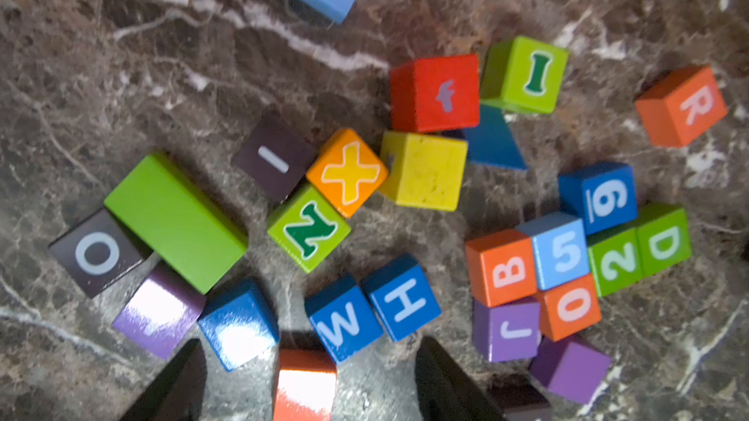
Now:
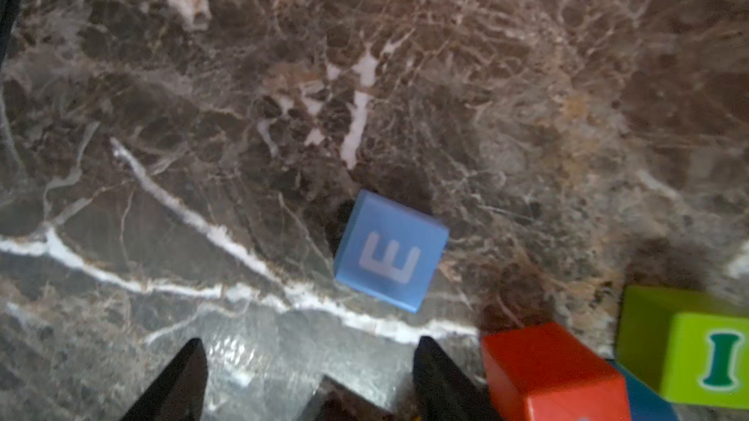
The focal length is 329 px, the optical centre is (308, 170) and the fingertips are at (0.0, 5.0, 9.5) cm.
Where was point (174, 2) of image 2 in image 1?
out of view
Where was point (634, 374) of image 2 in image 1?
[487, 100]
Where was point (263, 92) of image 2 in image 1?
out of view
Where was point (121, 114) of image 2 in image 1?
out of view
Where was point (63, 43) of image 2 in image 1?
out of view
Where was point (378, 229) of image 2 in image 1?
out of view
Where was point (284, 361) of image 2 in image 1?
[237, 72]
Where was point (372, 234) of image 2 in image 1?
out of view
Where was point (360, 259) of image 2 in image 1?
out of view
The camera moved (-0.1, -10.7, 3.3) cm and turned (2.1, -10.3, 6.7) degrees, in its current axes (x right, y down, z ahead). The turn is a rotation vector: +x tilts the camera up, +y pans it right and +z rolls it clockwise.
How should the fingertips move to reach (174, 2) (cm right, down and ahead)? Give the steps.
Same point in image 1: out of view, so can't triangulate
Depth ≈ 12.0 cm
Right of the camera ≈ -4.9 cm
Down from the camera ≈ -5.7 cm
Offset = (right, down, depth) - fingertips = (-4.9, -5.7, 12.0) - (0.0, 5.0, 9.5) = (-4.9, -10.7, 2.5) cm
If I closed now, would that point be between the fingertips? no
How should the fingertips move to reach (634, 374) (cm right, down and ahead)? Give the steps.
Same point in image 1: (487, 100)
Lens distortion: small
Corrected for the turn = (487, 100) rotated by (-2.1, 10.3, -6.7) degrees = (560, 78)
Parallax in y = 78 - 374 = -296 px
Pixels from centre = 78 - 170 = -92 px
Depth = (focal length * move down - pixels from centre * move ahead) / parallax = (329 * (-10.7) - (-92) * 3.3) / (-296) = (-3520.3 - (-303.6)) / (-296) = -3216.7 / (-296) = 10.9 cm
Right of the camera ≈ 10.9 cm
Down from the camera ≈ 6.4 cm
Offset = (right, down, depth) - fingertips = (10.9, 6.4, 10.9) - (0.0, 5.0, 9.5) = (10.9, 1.4, 1.4) cm
If I closed now, would that point be between the fingertips? no
